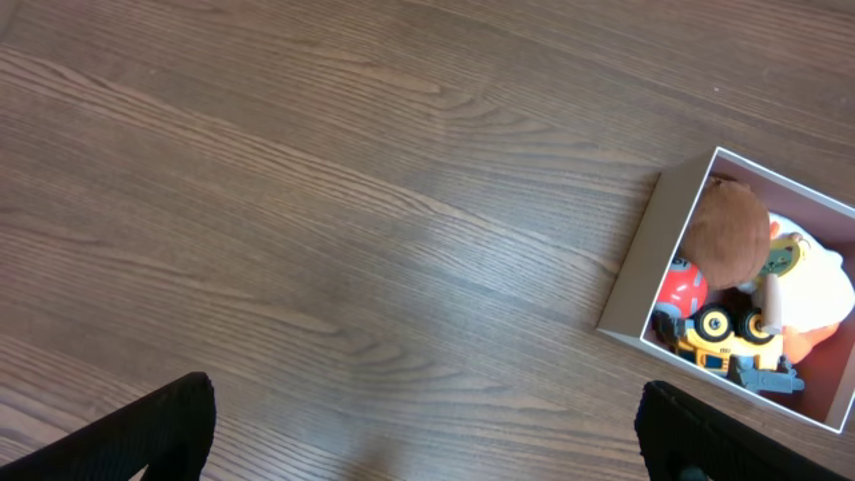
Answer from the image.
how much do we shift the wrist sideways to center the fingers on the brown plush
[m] 0.270 right
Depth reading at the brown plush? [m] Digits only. 0.391
